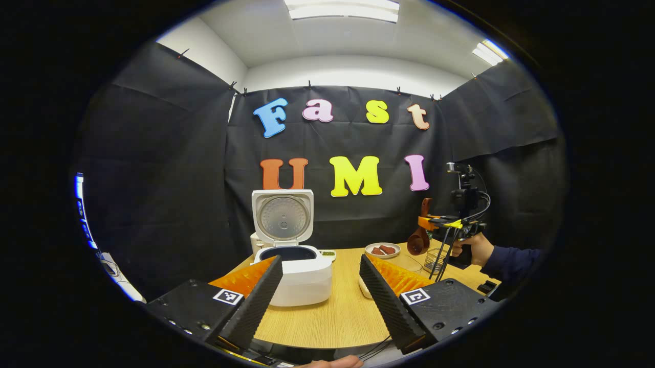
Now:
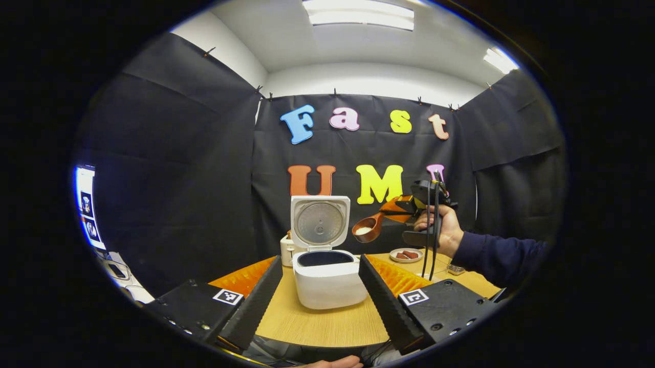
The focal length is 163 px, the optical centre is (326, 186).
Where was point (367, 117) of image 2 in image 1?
[341, 108]
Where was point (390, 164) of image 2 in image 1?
[366, 155]
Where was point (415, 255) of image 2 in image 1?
[392, 250]
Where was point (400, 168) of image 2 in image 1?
[376, 159]
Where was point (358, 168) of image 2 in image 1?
[331, 160]
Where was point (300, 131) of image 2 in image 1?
[273, 125]
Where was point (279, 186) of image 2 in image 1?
[252, 181]
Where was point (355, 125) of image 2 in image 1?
[329, 117]
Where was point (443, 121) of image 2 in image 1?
[423, 111]
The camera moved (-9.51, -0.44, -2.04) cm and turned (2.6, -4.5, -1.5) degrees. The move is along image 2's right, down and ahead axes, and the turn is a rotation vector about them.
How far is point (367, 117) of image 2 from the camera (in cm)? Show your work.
Same point in image 1: (341, 108)
Lens distortion: too large to triangulate
Estimated depth ≈ 110.7 cm
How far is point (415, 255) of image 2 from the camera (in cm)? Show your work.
Same point in image 1: (392, 250)
Lens distortion: too large to triangulate
Estimated depth ≈ 71.7 cm
